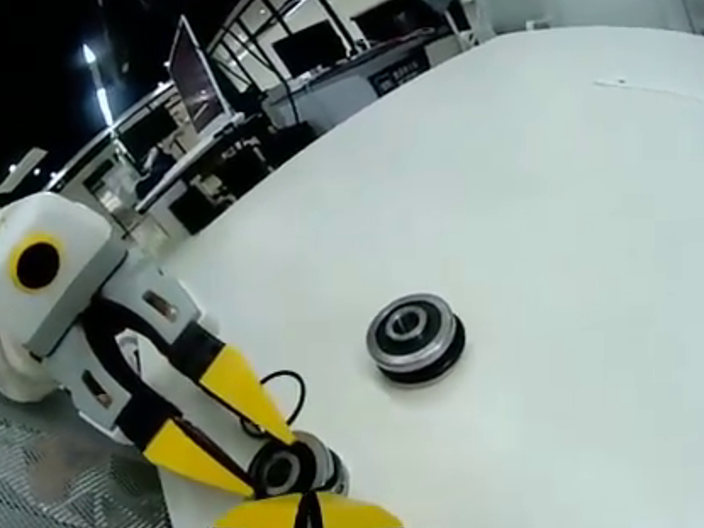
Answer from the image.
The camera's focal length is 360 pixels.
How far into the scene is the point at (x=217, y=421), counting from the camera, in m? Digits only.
0.191
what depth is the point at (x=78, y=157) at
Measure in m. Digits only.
4.087
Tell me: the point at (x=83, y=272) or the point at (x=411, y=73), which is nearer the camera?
point at (x=83, y=272)
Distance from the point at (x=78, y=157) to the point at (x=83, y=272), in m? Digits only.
5.804
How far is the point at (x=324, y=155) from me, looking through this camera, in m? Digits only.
0.530
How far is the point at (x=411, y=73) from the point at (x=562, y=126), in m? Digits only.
1.998
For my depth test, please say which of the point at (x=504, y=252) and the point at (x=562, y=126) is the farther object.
point at (x=562, y=126)
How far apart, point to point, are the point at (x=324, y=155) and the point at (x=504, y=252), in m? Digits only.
0.392
